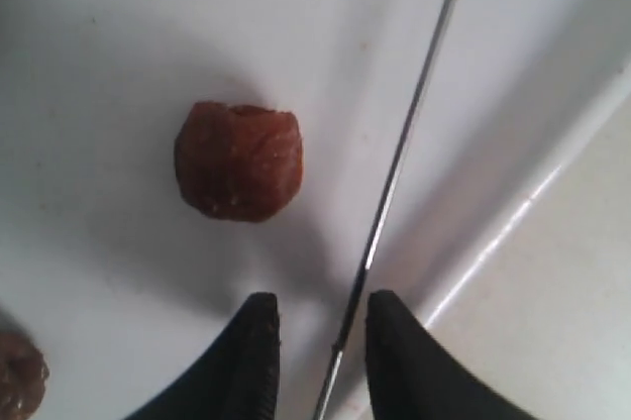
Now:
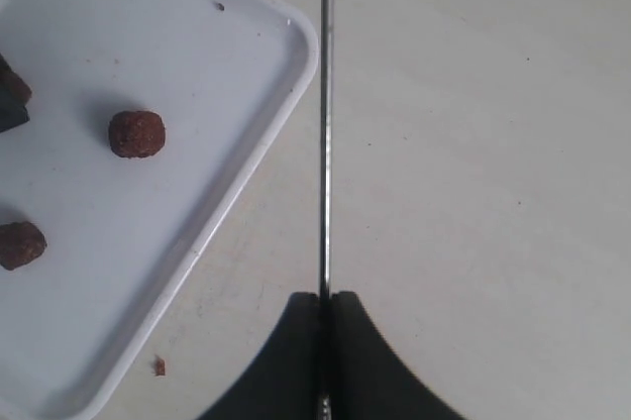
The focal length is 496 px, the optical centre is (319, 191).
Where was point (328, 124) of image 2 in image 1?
out of view
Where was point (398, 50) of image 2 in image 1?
out of view
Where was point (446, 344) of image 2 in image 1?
out of view
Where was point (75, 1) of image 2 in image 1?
out of view
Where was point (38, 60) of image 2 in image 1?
out of view
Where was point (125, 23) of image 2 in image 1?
out of view
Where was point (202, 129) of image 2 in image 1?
[378, 132]
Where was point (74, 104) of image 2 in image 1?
[67, 54]
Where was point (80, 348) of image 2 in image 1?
out of view
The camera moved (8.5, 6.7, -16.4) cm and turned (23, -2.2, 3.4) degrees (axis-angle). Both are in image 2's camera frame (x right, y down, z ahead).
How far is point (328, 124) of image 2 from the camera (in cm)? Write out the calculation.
Match in image 1: out of view, so can't triangulate
Depth ≈ 28.3 cm
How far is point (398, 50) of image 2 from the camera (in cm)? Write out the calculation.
Match in image 1: out of view, so can't triangulate
Depth ≈ 29.1 cm
